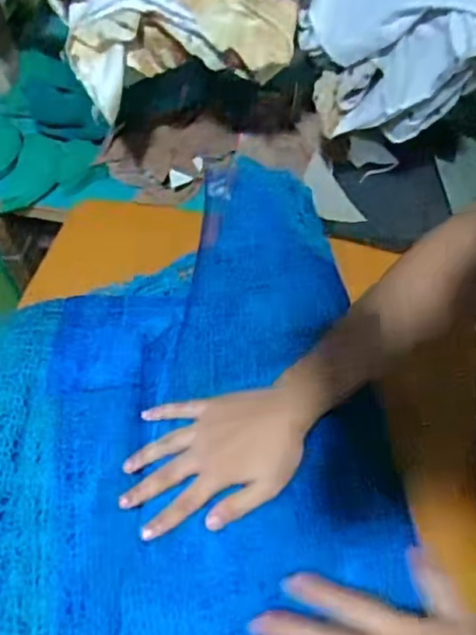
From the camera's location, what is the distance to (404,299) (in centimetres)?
44.8

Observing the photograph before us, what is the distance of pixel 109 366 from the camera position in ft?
1.853

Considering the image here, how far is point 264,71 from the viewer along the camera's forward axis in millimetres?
594

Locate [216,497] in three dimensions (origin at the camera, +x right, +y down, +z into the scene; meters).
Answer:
(-0.017, 0.139, 0.473)

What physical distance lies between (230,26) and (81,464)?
1.404 feet

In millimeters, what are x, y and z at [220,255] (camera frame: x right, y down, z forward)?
(-16, -57, 556)

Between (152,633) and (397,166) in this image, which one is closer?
(152,633)

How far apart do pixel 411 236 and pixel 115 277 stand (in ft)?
1.289

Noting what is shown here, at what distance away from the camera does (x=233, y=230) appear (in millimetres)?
571

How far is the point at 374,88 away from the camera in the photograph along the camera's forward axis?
2.015 feet

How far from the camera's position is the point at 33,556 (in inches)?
18.54

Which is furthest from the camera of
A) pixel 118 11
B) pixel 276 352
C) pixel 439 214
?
pixel 439 214

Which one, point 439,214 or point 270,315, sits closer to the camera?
point 270,315

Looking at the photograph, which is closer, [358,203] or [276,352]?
[276,352]

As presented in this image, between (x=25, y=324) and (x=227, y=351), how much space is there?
0.197 m

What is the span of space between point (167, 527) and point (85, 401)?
14.0cm

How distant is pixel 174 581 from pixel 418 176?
647 mm

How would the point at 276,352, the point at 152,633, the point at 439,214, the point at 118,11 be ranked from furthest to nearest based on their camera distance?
1. the point at 439,214
2. the point at 118,11
3. the point at 276,352
4. the point at 152,633

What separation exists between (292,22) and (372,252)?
0.257 meters

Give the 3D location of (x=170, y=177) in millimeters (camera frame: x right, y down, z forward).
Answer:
(-91, -189, 808)

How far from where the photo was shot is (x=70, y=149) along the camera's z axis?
33.23 inches

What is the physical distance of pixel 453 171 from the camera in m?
0.839

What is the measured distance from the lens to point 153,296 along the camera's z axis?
2.010 ft
